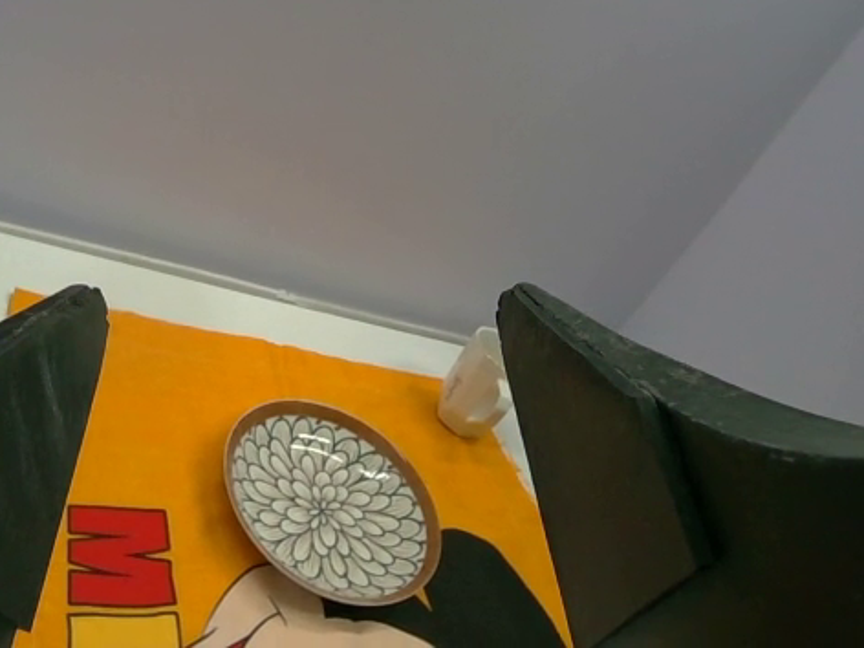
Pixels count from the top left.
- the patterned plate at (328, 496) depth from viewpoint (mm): 638
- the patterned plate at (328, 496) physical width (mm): 202
